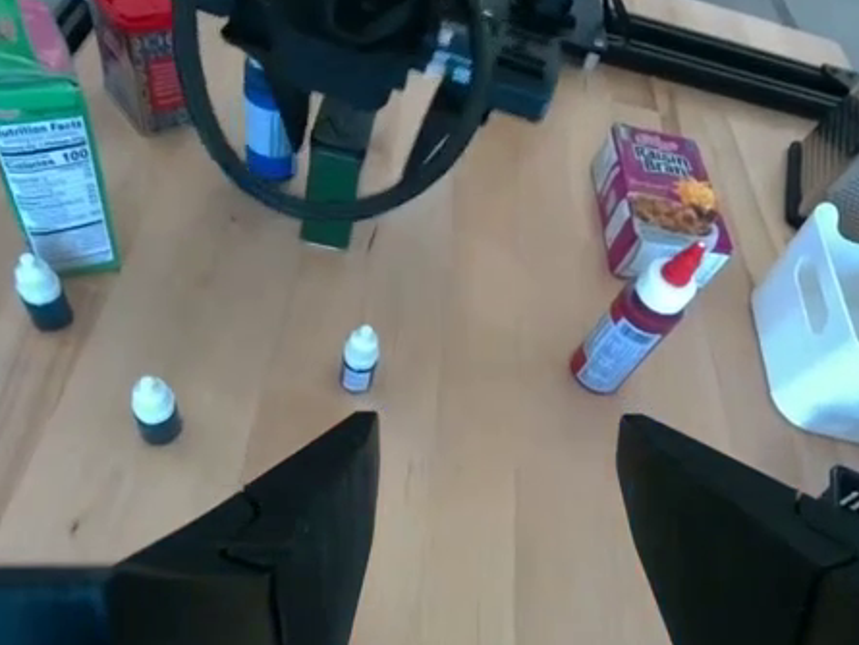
Question: Would a 100 mm advance of the TCP along its approach vector fall short of the bottle at (639, 319)?
Answer: Yes

Question: Is the gripper currently to the right of the bottle at (639, 319), so that it must move left?
Answer: No

